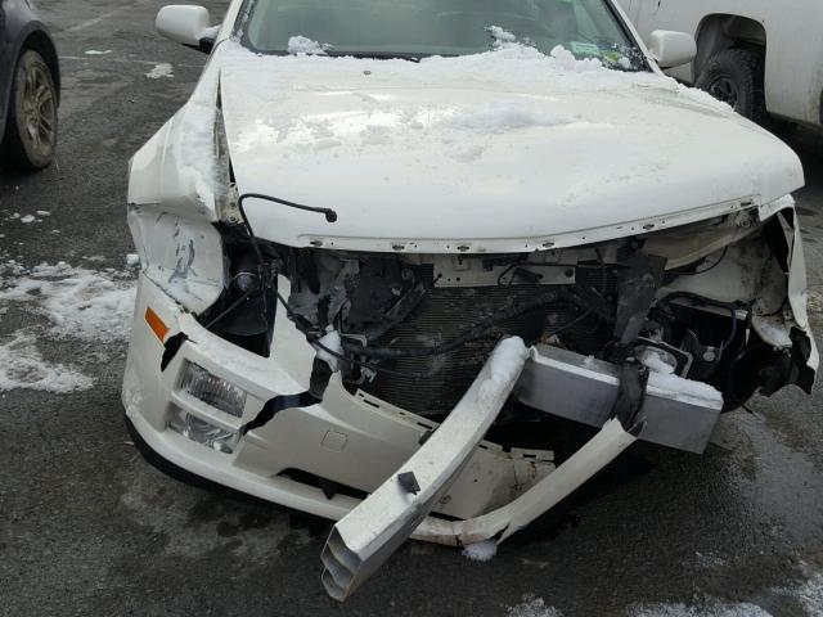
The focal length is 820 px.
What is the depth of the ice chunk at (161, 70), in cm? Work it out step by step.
Edges: (145, 73), (174, 71)
Physical size ≈ 29.8 cm
Size in the image = √((174 - 145)² + (73 - 71)²) = 29 px
Depth = focal length × physical size / size in the image = 820 × 29.8 / 29 = 842.6 cm
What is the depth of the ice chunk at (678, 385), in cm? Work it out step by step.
Edges: (644, 364), (719, 392)
Physical size ≈ 20.9 cm
Size in the image = √((719 - 644)² + (392 - 364)²) = 80 px
Depth = focal length × physical size / size in the image = 820 × 20.9 / 80 = 214.2 cm
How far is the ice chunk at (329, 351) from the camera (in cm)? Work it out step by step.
Edges: (336, 330), (331, 370)
Physical size ≈ 10.6 cm
Size in the image = √((336 - 331)² + (370 - 330)²) = 40 px
Depth = focal length × physical size / size in the image = 820 × 10.6 / 40 = 217.3 cm
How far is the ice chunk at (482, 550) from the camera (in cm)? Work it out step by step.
Edges: (462, 553), (498, 545)
Physical size ≈ 11.1 cm
Size in the image = √((498 - 462)² + (553 - 545)²) = 37 px
Depth = focal length × physical size / size in the image = 820 × 11.1 / 37 = 246.0 cm
